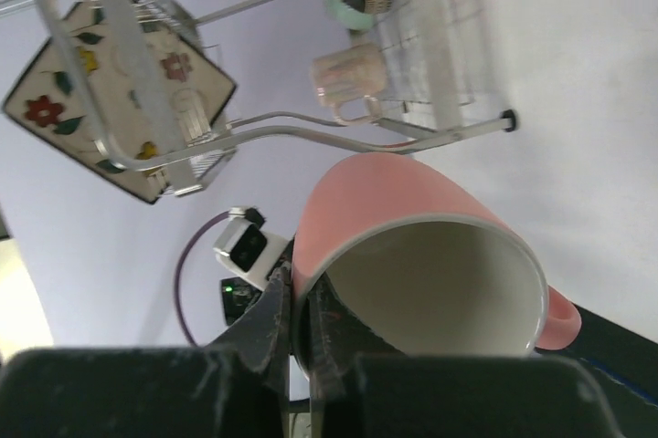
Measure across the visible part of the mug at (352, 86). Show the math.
Real span ≈ 12.2 cm
Edges: (318, 98), (387, 76)
Apparent span = √((387 − 318)² + (98 − 76)²) = 72 px
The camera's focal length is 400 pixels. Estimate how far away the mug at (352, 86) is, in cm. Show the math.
Depth = focal length × real span / apparent span = 400 × 12.2 / 72 = 67.8 cm
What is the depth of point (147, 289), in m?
0.915
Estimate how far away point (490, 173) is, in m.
0.499
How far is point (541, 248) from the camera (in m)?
0.427
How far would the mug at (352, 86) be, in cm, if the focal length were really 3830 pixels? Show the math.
Depth = focal length × real span / apparent span = 3830 × 12.2 / 72 = 649.0 cm
